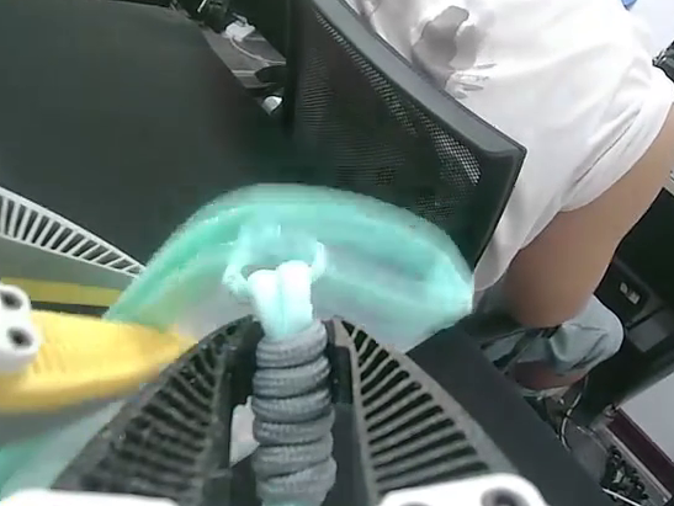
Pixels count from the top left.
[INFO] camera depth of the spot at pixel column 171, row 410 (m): 0.10
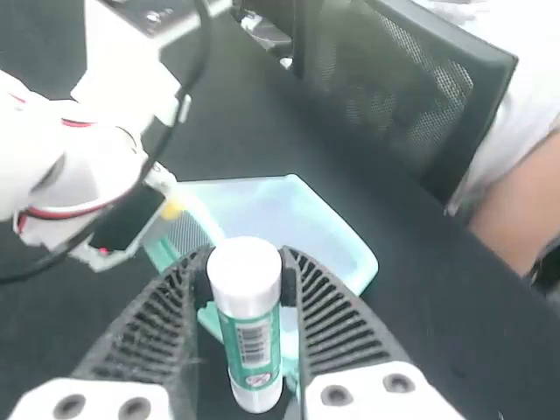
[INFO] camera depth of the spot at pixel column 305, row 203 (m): 0.39
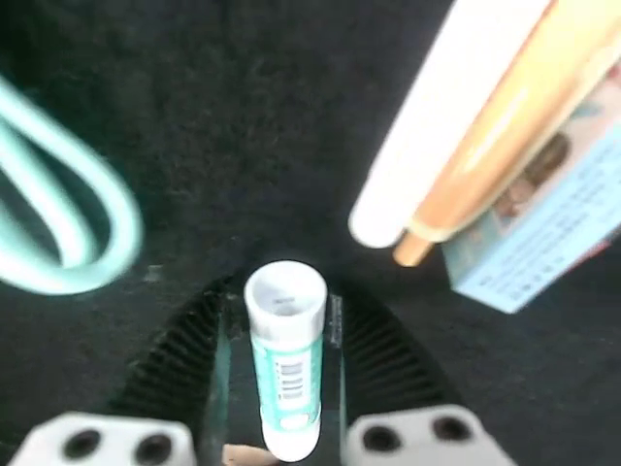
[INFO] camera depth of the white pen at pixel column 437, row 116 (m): 0.09
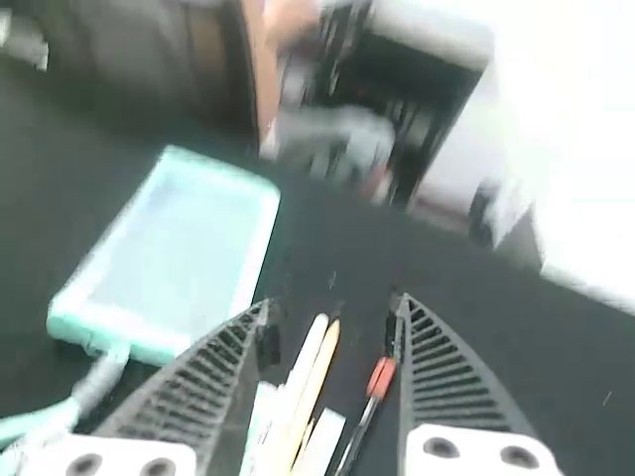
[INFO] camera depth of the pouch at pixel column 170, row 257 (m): 0.34
